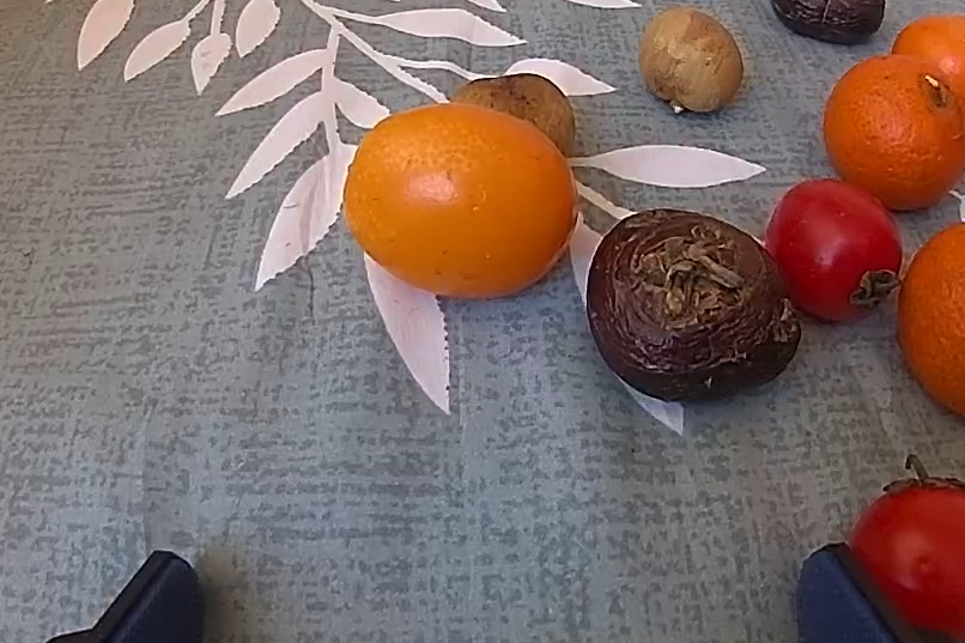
A crop window is centered on the large orange located at 457,196. To re-center it on the red fruit located at 830,235, which way should it slide, right or left?
right
If a robot told to pick up whichever of the large orange located at 457,196 or the red fruit located at 830,235 is on the left grabbed the wrong one, which did it grab?
the red fruit
